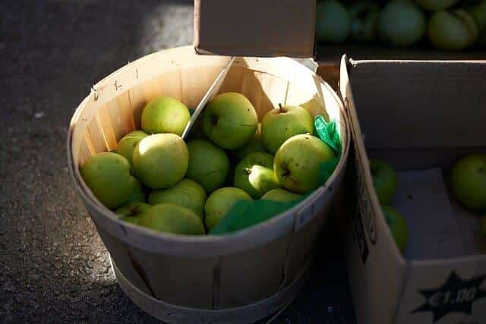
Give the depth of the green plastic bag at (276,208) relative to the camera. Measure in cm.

108 cm

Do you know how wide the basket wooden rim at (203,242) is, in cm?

33 cm

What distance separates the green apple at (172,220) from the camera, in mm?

1111 mm

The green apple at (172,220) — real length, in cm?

9 cm

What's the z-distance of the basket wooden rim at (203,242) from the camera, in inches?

40 in

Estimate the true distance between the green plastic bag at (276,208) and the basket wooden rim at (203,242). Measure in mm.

118 mm

